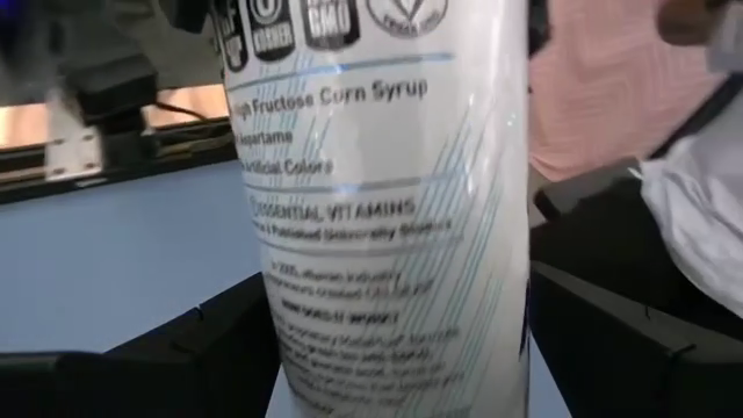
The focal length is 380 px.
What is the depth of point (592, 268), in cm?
58.5
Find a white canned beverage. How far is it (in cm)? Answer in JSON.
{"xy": [375, 85], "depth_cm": 5.8}
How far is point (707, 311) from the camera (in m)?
0.515
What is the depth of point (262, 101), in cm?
6.4
